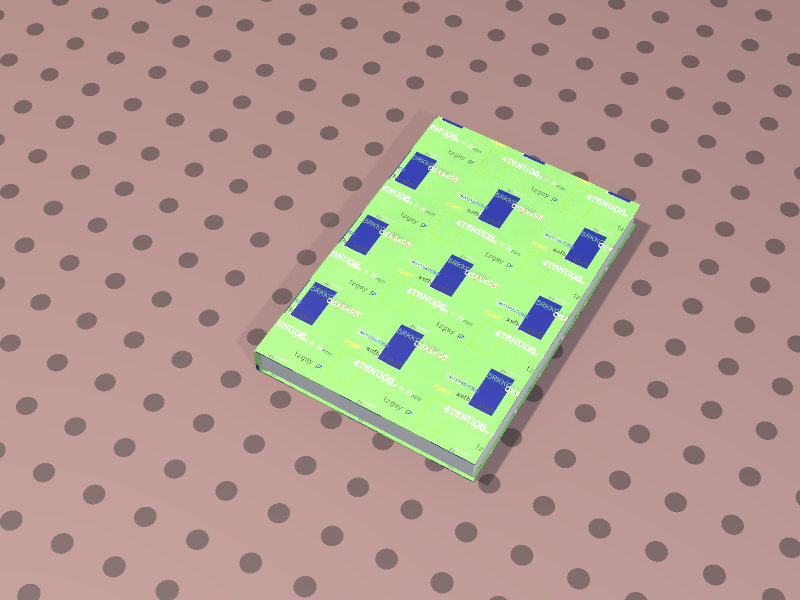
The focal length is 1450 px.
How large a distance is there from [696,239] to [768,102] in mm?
122

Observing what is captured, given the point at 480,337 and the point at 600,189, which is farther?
the point at 600,189

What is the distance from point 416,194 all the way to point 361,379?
12.9 cm

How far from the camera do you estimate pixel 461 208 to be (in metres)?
0.828

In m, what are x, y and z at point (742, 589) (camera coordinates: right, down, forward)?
(0.169, 0.143, 0.715)

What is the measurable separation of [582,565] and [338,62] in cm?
37.0

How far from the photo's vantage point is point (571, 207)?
82.9cm

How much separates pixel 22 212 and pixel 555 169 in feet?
1.026

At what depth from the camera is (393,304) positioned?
0.789 meters

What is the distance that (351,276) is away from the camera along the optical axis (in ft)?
2.624

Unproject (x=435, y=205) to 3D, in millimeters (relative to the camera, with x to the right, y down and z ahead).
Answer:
(20, -54, 829)

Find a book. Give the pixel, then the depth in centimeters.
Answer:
(449, 295), 79.3 centimeters

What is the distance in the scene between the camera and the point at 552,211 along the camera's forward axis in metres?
0.827

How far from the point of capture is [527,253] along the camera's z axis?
810mm

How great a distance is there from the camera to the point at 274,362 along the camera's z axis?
2.539 ft

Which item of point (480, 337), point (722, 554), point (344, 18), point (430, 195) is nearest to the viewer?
point (722, 554)

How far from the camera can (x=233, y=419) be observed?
0.769m
